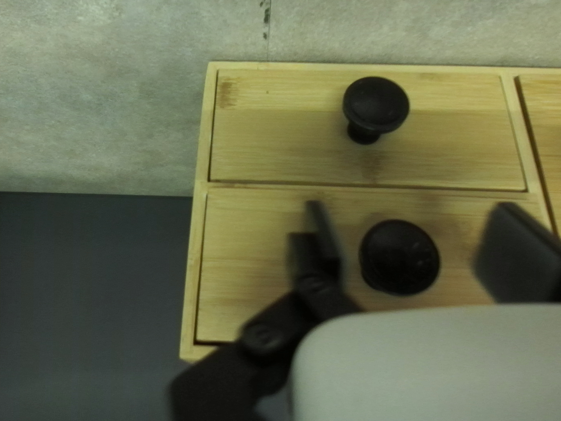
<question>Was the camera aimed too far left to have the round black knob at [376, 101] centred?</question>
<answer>Yes.</answer>
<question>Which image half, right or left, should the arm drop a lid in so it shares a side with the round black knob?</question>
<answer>Right.</answer>
